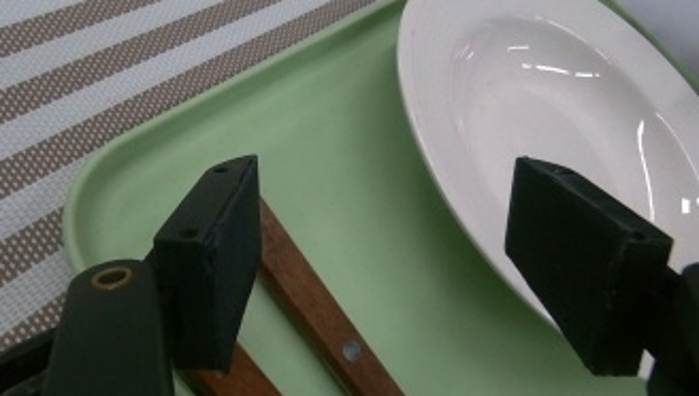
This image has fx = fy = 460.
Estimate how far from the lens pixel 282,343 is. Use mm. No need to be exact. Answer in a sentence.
Pixel 282,343 sits about 148 millimeters away.
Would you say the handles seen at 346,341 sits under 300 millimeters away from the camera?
yes
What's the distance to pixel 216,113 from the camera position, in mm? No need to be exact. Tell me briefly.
Approximately 170 millimeters.
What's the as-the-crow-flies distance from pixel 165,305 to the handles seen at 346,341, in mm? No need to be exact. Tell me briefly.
Just about 89 millimeters.
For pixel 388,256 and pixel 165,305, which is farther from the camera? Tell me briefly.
Looks like pixel 388,256.
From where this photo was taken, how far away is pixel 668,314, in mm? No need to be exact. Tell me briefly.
Roughly 72 millimeters.
